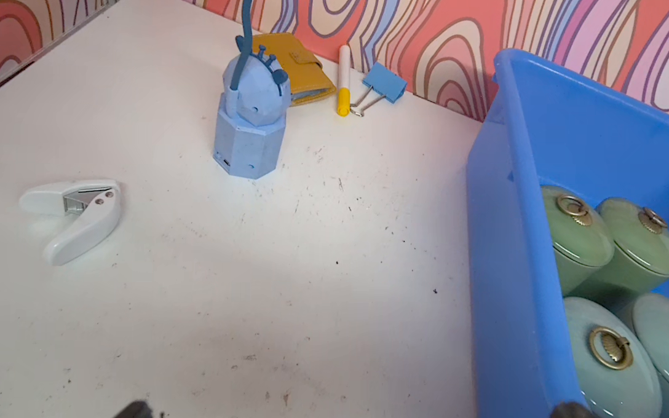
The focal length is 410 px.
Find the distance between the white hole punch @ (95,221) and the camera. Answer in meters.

0.289 m.

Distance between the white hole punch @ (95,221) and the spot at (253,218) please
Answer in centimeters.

11.7 cm.

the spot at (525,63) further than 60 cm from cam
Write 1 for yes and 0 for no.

0

